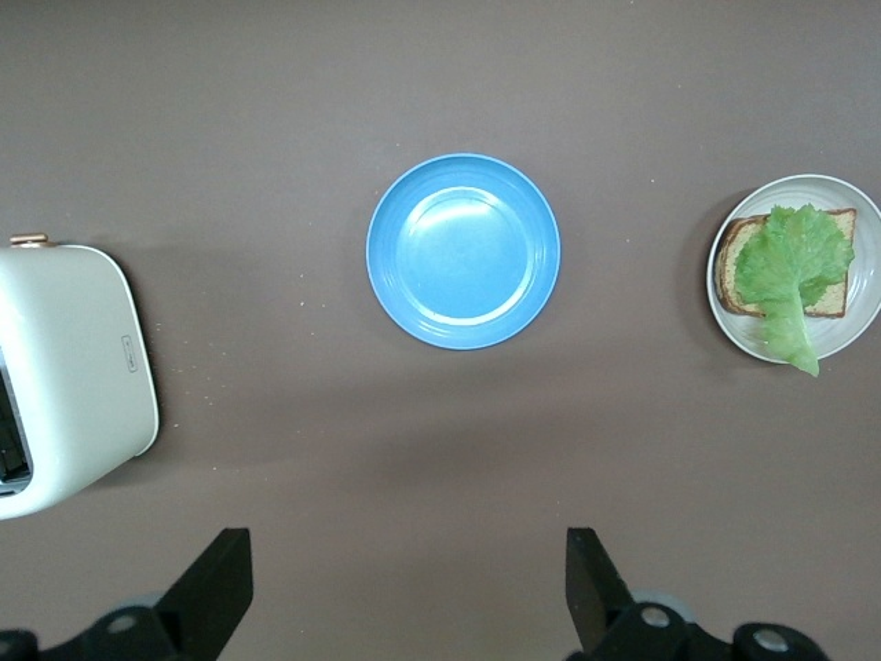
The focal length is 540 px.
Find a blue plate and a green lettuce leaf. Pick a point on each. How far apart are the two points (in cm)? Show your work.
Blue plate: at (463, 237), depth ≈ 56.1 cm
Green lettuce leaf: at (800, 255), depth ≈ 52.3 cm
Difference across the image ≈ 33.3 cm
Depth difference = 56.1 - 52.3 = 3.8 cm
Straight-line distance = √(difference across the image² + depth difference²) = √(33.3² + 3.8²) = 33.5 cm
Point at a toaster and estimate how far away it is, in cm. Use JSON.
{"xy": [77, 395], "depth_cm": 45.3}
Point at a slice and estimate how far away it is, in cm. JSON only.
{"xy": [830, 306], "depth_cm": 56.5}
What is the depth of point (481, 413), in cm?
59.6
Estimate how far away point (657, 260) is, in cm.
57.4
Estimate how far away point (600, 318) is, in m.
0.583
